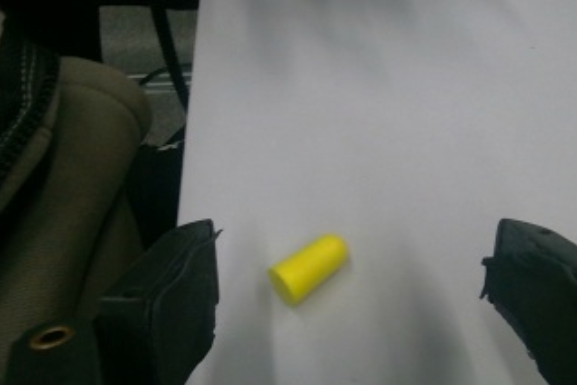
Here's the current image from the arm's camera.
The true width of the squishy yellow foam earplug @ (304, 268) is 0.01 m.
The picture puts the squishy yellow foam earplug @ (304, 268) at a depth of 0.11 m.
